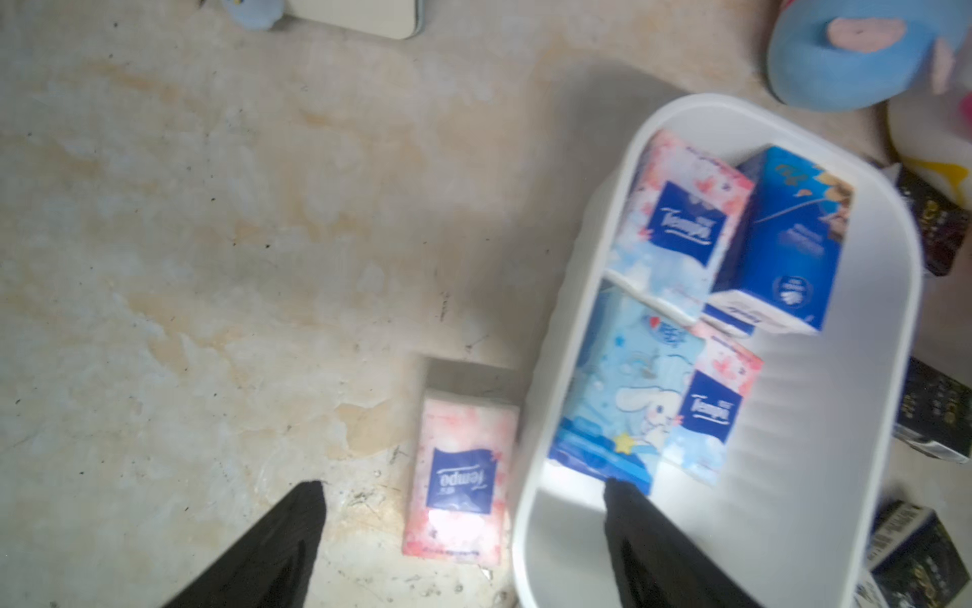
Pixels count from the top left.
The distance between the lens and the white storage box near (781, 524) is 18 cm.
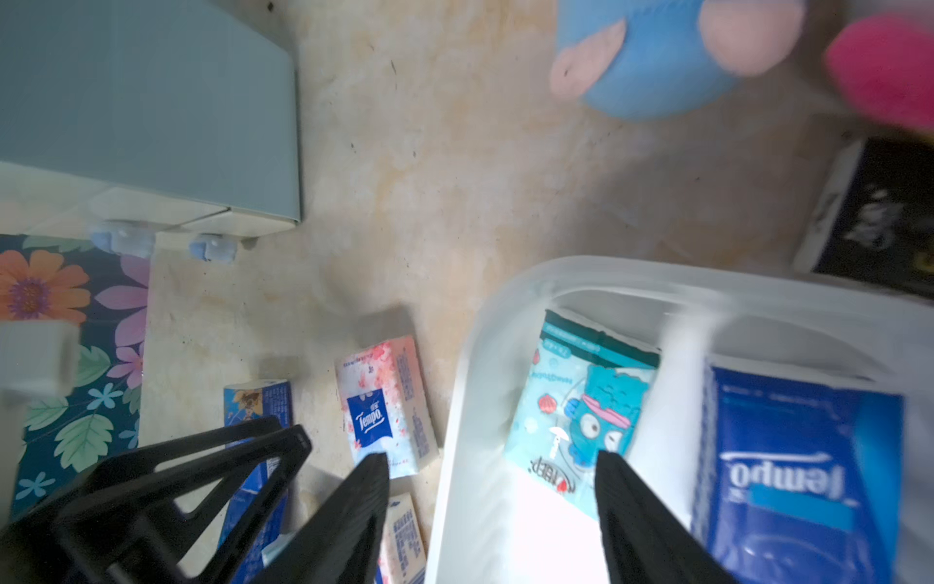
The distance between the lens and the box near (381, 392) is 19 cm.
